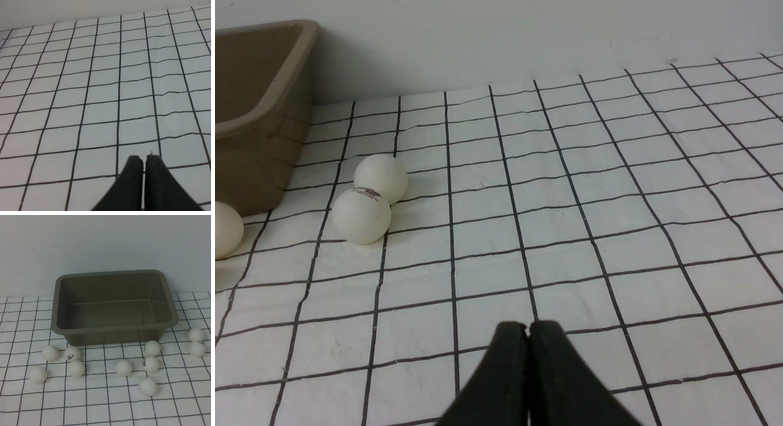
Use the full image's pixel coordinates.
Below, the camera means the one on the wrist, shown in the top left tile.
> What's the camera's distance to pixel (143,43), in inches? Just the number.
16.8
> Is pixel (94,10) nearer the camera than pixel (79,141), or is it the reverse?
pixel (79,141)
> distance camera pixel (12,160)
I need it in inches. Just the number.
11.8
> What's the straight distance from pixel (94,10) over to pixel (12,160), in inches? Just the number.
13.3
